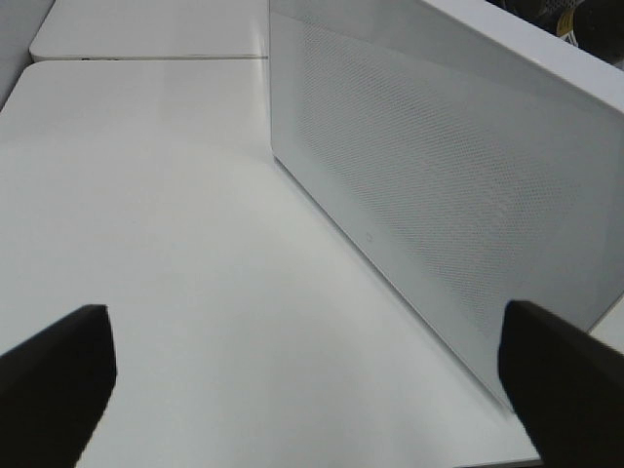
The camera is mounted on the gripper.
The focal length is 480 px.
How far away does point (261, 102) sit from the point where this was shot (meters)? around 0.617 m
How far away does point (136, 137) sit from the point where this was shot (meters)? around 0.564 m
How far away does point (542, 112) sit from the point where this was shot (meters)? around 0.237 m
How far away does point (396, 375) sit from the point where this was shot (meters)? around 0.376 m
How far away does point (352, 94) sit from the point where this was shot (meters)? around 0.364 m
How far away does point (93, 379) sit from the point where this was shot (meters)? around 0.109 m
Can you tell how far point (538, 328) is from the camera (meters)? around 0.104 m
